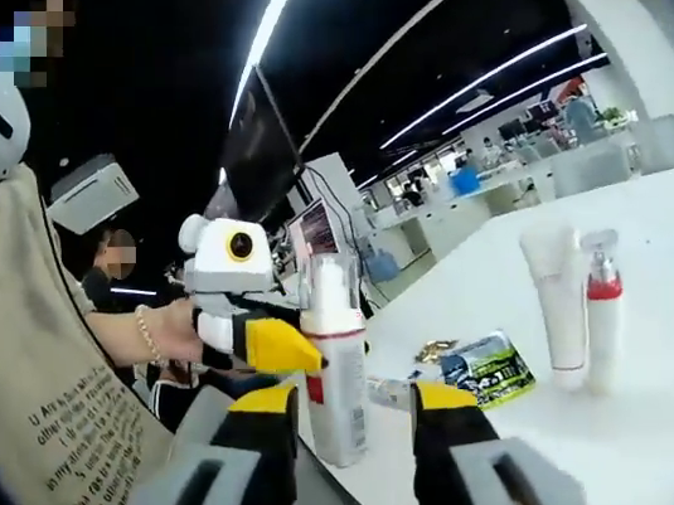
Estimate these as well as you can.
Operator: How far does the camera sit from the surface at (301, 92)?
Robot: 2.86 m
Operator: The surface at (305, 66) is how far from the camera?
Robot: 2.35 m
Operator: Tell me which of the surface at (549, 432) and the surface at (445, 209) is more distant from the lens.
Robot: the surface at (445, 209)
Operator: How far apart are the surface at (445, 209) and the surface at (442, 144) in real space, point to point?
Robot: 3.28 m
Operator: what depth is the surface at (479, 185) at
Robot: 2.62 m
Operator: How far back from the lens is the surface at (442, 144)?
Robot: 5.18 m
Operator: Along the viewing direction, how far away is the surface at (468, 369)?
Robot: 0.32 m
